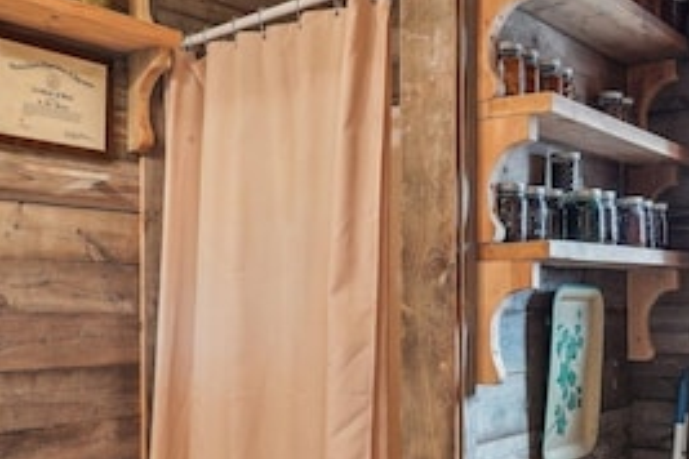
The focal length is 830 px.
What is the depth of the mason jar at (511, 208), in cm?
177.3
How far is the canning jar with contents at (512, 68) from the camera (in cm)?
175.9
